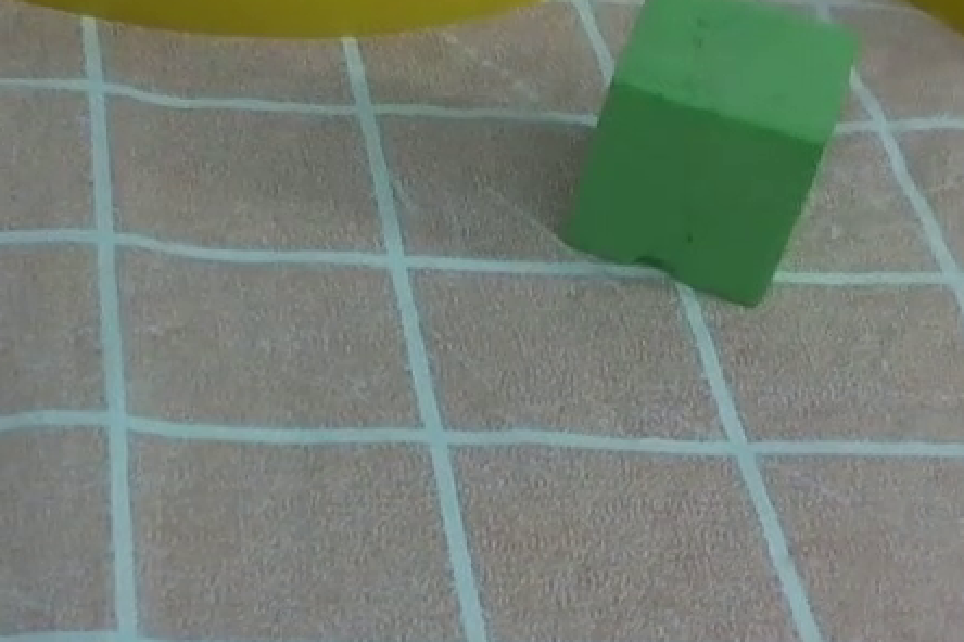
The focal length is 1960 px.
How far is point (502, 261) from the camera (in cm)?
32.8
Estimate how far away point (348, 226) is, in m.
0.33
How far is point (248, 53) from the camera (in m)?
0.36
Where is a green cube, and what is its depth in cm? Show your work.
Pixel: (724, 107)
Edge pixels: (666, 272), (757, 5)
Apparent size = sqrt((757 - 666)^2 + (272 - 5)^2) = 282 px
True size ≈ 4.6 cm
Distance = focal length * true size / apparent size = 1960 * 4.6 / 282 = 32.0 cm
